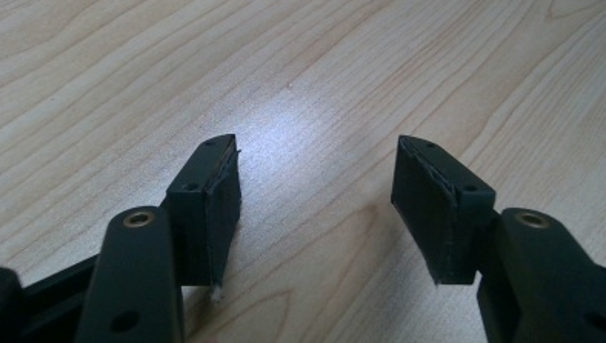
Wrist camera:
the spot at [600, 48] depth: 164 millimetres
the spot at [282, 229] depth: 108 millimetres
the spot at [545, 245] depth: 62 millimetres
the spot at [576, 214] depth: 128 millimetres
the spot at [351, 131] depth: 125 millimetres
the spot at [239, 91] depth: 123 millimetres
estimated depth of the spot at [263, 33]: 134 millimetres
